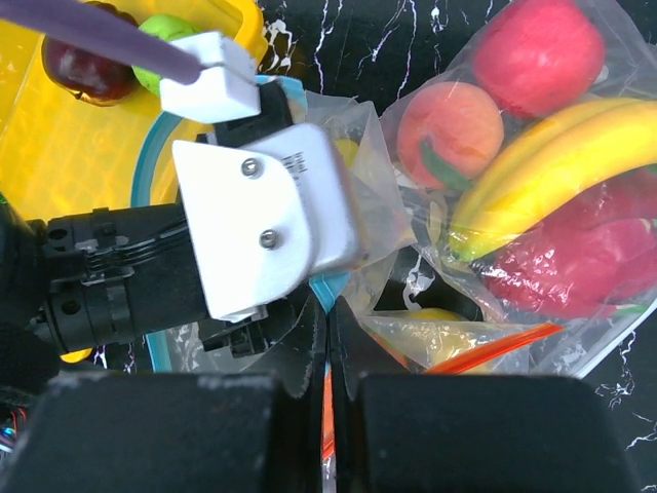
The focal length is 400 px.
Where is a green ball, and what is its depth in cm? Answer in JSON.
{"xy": [169, 28], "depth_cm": 31.1}
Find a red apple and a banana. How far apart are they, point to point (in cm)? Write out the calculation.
Red apple: at (539, 53), depth: about 25.1 cm
Banana: at (614, 143), depth: about 22.2 cm
Gap across the image: about 7.0 cm
Depth gap = 25.1 - 22.2 = 2.9 cm
Total distance = sqrt(gap across the image^2 + depth gap^2) = sqrt(7.0^2 + 2.9^2) = 7.6 cm
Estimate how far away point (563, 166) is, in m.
0.229
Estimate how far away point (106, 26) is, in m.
0.071
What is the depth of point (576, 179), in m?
0.229
